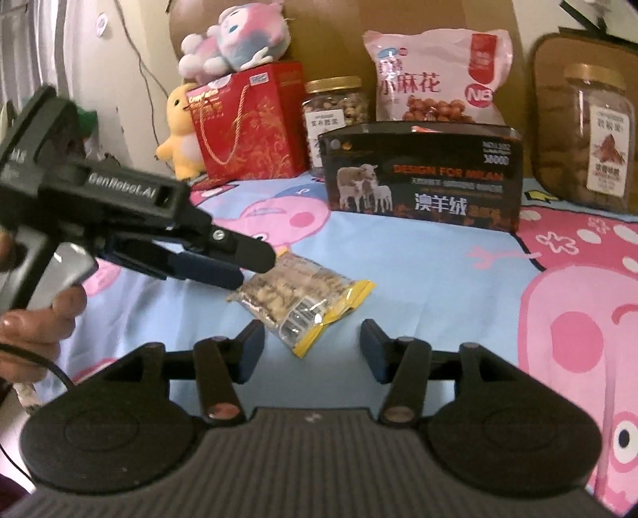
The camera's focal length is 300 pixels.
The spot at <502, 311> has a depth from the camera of 153 millimeters.
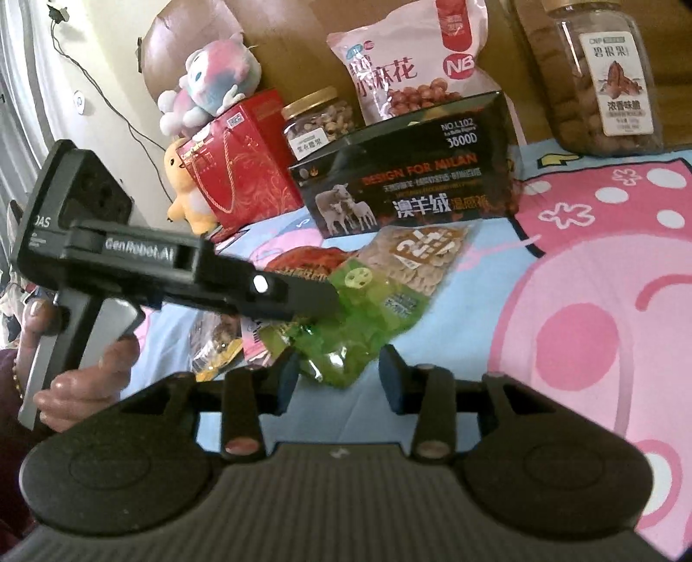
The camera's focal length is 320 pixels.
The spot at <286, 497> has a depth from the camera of 44 millimeters.
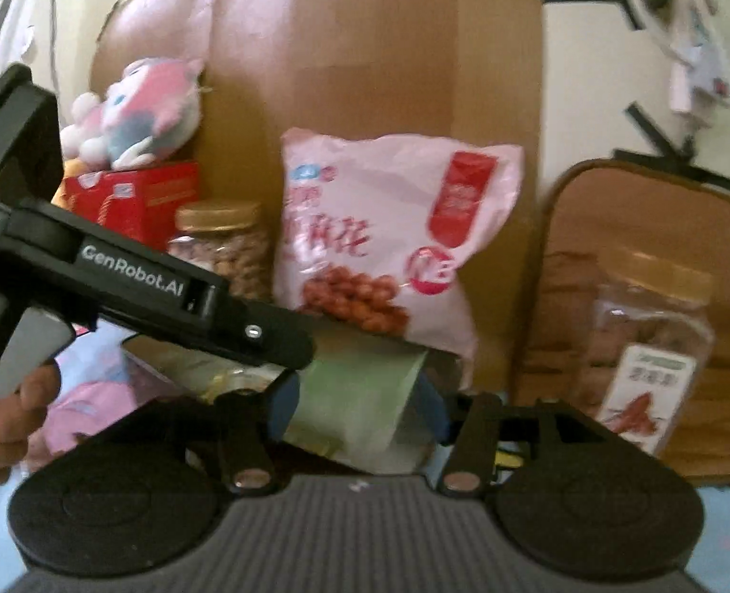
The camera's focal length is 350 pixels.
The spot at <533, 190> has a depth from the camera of 307 millimeters.
